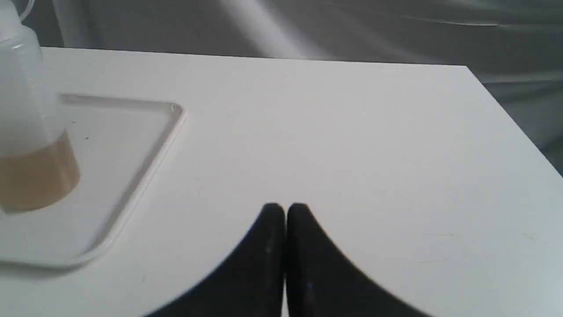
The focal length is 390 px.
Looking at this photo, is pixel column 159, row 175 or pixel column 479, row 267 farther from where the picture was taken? pixel column 159, row 175
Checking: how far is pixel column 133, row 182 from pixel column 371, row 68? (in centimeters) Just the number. 46.7
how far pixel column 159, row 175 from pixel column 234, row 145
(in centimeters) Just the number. 9.5
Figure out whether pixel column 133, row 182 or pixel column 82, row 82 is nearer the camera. pixel column 133, row 182
